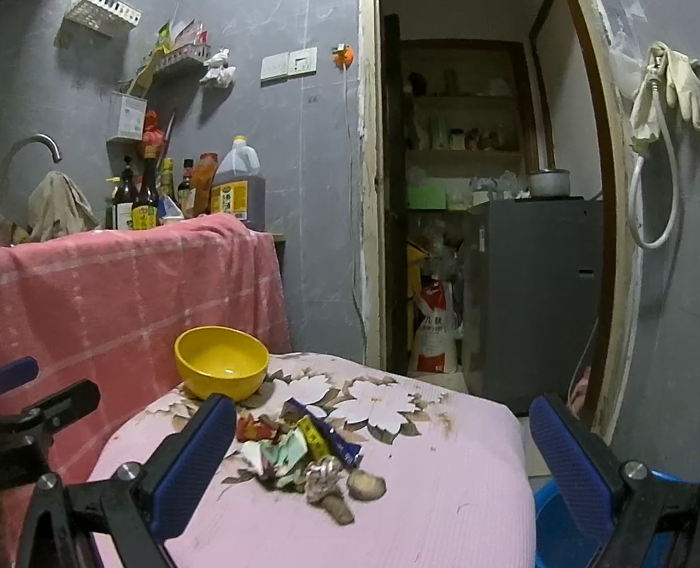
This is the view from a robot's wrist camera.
depth at the spot at pixel x=395, y=239	164.7 cm
closer one (the spot at pixel x=154, y=423, the spot at pixel x=378, y=357)	the spot at pixel x=154, y=423
more distant of the spot at pixel x=498, y=272 / the spot at pixel x=498, y=84	the spot at pixel x=498, y=84
